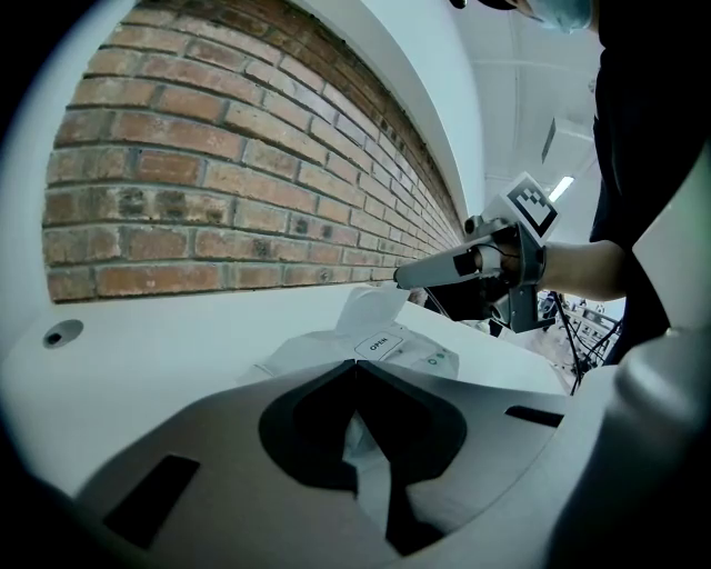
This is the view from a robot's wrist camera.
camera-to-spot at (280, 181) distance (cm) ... 29.7
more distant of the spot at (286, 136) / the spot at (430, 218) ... spot at (430, 218)
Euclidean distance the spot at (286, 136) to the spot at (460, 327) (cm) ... 62.9
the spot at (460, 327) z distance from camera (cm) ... 41.7
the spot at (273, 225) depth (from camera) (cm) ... 32.0
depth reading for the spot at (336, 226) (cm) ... 45.2
